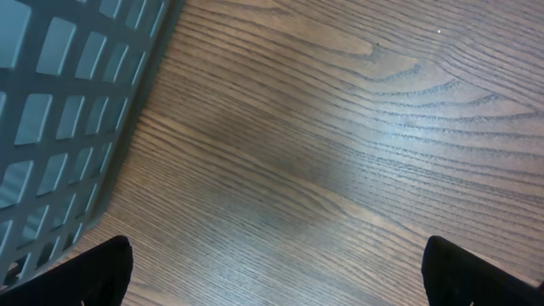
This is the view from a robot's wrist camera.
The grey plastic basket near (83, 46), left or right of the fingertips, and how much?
9.8 centimetres to the left

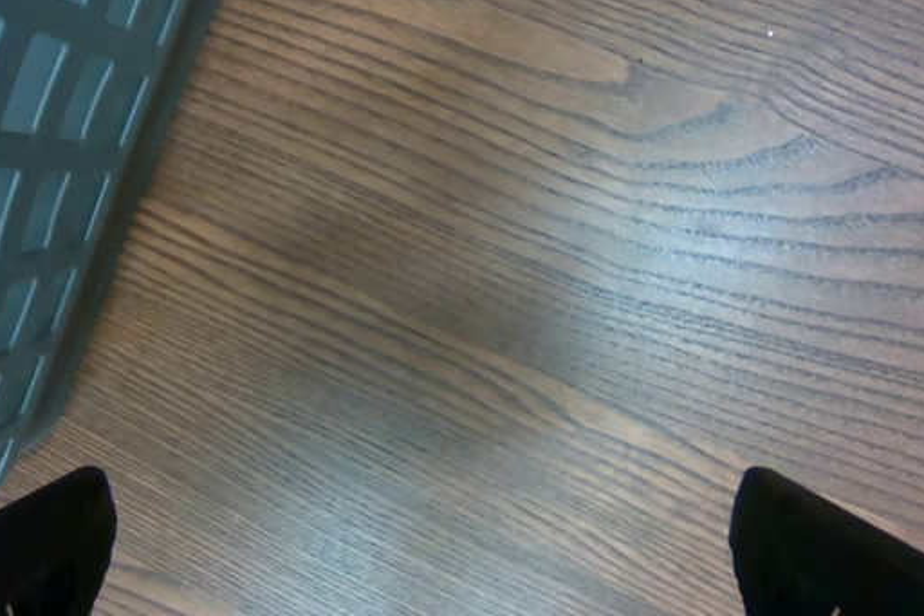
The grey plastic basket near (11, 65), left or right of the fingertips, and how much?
9.6 centimetres to the left

